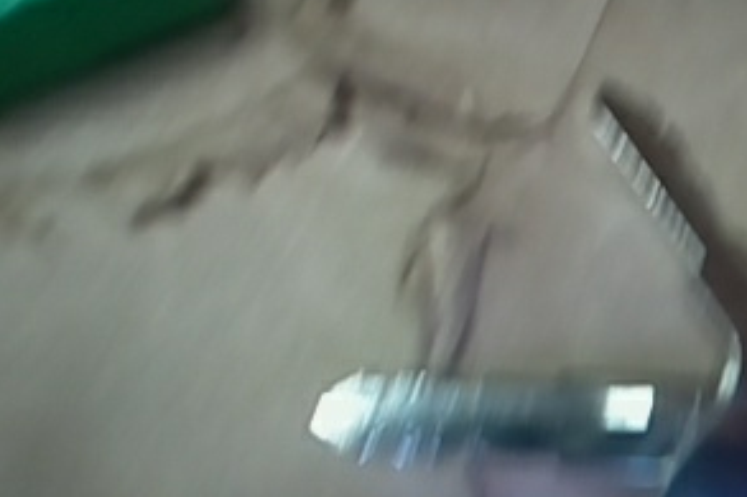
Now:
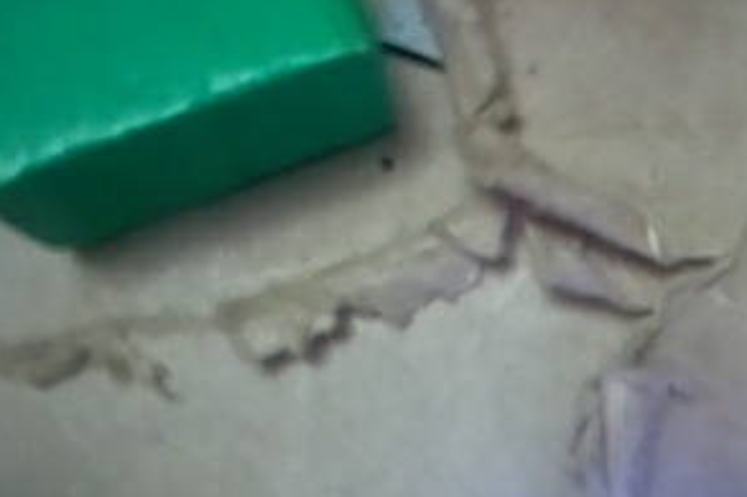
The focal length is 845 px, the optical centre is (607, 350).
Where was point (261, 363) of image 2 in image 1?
[128, 221]
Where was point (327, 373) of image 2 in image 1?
[187, 229]
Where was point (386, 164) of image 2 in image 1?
[238, 31]
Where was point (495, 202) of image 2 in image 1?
[328, 70]
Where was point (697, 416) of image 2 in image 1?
[518, 263]
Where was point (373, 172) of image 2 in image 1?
[227, 39]
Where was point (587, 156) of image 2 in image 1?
[419, 26]
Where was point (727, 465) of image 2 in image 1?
[545, 306]
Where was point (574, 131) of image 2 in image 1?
[407, 2]
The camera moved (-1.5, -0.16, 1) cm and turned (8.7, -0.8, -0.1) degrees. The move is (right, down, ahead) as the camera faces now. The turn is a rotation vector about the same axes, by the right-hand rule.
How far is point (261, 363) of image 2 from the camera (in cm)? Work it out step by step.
Match in image 1: (128, 221)
Lens distortion: too large to triangulate
Depth ≈ 6.7 cm
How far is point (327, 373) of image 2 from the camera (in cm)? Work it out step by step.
Match in image 1: (187, 229)
Lens distortion: too large to triangulate
Depth ≈ 6.8 cm
